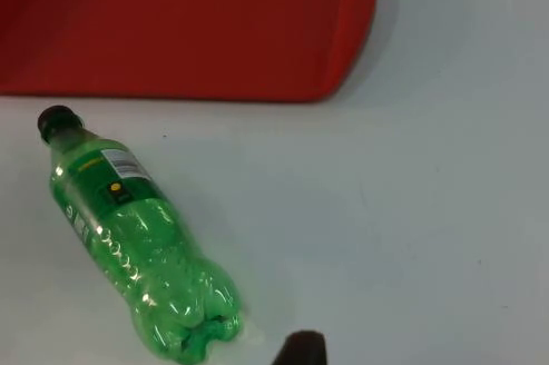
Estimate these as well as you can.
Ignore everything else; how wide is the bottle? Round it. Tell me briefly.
That'd be about 2 in.
